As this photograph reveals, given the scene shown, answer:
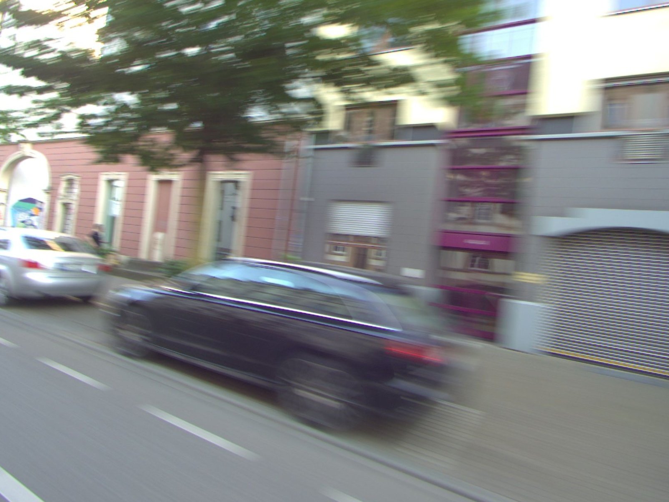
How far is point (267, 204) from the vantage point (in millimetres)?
12816

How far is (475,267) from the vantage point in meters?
10.6

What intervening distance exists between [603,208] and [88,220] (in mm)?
18329

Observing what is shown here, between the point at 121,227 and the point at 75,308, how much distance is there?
9.27m

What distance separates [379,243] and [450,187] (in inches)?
103

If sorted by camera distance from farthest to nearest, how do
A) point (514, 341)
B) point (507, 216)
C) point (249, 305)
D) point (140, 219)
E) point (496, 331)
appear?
point (140, 219)
point (507, 216)
point (496, 331)
point (514, 341)
point (249, 305)

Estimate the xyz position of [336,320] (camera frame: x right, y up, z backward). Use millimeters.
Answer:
(20, -642, -3968)

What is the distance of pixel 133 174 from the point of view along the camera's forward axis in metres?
16.2

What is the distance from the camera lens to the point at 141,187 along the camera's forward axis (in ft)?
52.2

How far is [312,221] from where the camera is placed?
12077mm

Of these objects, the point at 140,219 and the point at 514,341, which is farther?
the point at 140,219

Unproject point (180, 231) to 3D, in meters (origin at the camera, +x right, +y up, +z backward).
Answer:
(-5.55, 0.65, -14.63)

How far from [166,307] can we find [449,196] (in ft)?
29.7

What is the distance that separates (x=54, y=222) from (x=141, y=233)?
6.51m

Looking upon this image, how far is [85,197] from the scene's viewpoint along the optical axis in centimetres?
1774

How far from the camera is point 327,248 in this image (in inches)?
462

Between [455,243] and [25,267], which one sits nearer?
[25,267]

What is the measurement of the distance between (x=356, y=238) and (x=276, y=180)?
3260 mm

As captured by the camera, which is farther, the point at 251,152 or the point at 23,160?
the point at 23,160

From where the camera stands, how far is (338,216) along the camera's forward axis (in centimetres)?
1170

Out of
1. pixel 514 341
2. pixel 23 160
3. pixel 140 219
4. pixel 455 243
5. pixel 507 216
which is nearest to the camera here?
pixel 514 341

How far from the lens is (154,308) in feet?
16.5

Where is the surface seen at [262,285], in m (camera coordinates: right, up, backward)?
(-0.80, -0.37, -4.58)
